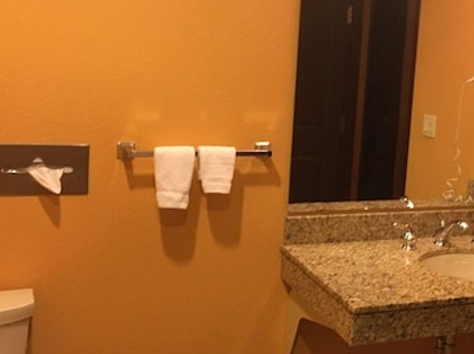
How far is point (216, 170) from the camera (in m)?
2.02
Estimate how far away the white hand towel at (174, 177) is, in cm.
197.9
